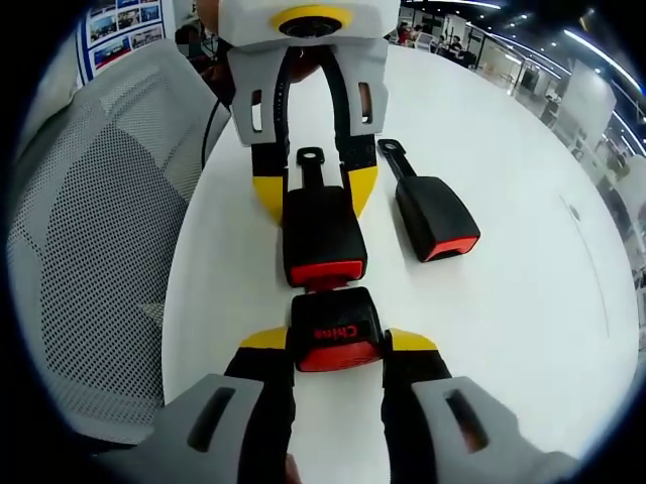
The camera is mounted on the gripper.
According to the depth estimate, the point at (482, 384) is 10 cm from the camera.
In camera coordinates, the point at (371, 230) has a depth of 17 cm.
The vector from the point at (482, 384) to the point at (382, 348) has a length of 10 cm.
